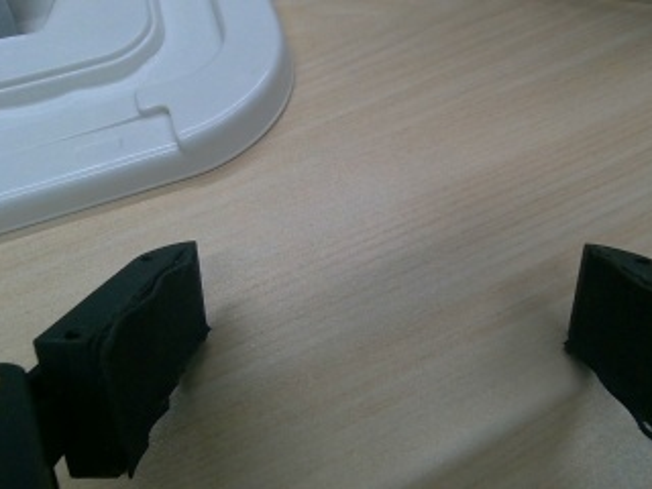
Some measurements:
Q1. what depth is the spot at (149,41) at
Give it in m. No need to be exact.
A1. 0.14 meters

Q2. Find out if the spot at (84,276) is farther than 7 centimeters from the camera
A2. Yep

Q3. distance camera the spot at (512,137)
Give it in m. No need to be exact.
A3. 0.13 meters

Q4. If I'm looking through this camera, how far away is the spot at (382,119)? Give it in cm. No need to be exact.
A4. 13 centimeters

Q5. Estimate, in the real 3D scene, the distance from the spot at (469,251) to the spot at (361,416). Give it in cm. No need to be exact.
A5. 5 centimeters

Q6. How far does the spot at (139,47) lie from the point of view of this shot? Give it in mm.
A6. 135 millimeters

